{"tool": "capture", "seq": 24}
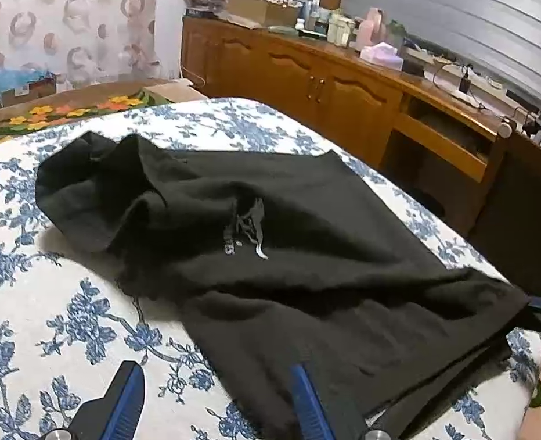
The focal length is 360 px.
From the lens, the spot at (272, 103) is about 1659 millimetres away.
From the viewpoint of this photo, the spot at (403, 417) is 150 millimetres away.
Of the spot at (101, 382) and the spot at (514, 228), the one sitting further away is the spot at (514, 228).
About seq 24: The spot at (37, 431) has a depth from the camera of 108 millimetres.
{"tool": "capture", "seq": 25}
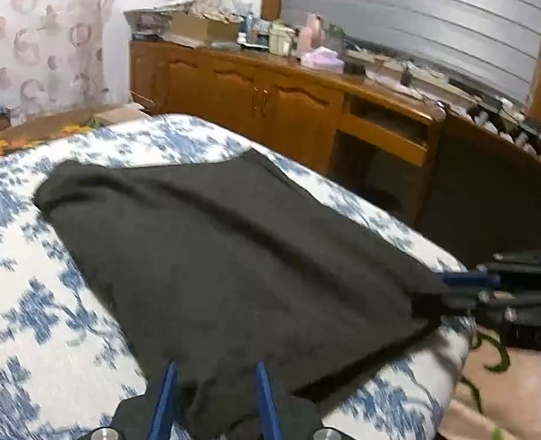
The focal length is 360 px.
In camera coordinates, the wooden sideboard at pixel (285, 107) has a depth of 1454 millimetres.
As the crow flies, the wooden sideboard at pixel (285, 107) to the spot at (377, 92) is 388 millimetres.
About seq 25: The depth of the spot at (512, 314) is 176 millimetres.
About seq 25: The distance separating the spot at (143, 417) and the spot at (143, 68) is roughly 2234 millimetres.
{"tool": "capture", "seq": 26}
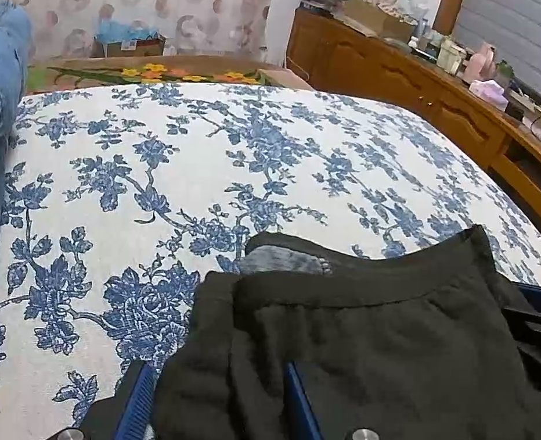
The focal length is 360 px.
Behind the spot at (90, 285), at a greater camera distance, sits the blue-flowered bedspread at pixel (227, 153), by 109 millimetres.
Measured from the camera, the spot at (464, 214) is 288 millimetres away.
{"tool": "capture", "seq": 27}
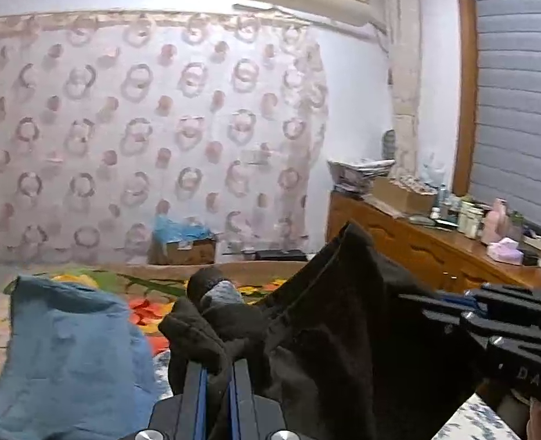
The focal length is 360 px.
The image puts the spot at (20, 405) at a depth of 186 millimetres.
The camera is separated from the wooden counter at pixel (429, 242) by 1642 millimetres.
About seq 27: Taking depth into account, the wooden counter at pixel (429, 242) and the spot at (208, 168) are 1275 millimetres apart.
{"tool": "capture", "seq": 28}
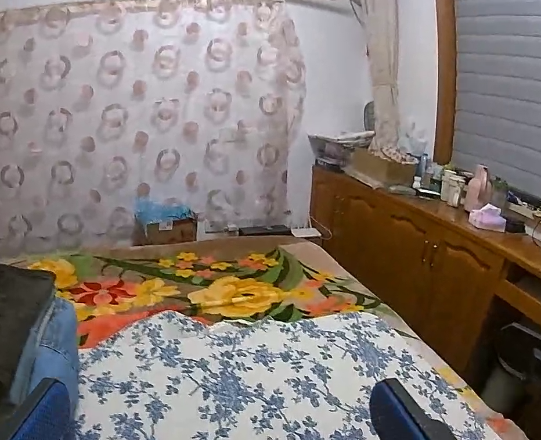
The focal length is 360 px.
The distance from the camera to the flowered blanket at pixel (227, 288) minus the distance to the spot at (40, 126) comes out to -551 millimetres.
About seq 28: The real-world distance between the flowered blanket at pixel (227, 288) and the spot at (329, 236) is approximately 1248 millimetres.
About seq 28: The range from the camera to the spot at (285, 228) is 2306 millimetres.
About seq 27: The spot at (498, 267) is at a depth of 1282 millimetres.
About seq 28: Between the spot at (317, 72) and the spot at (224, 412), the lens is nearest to the spot at (224, 412).
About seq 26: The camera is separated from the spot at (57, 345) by 113 millimetres.
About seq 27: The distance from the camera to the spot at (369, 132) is 2395 millimetres.
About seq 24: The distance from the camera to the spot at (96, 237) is 198 millimetres.
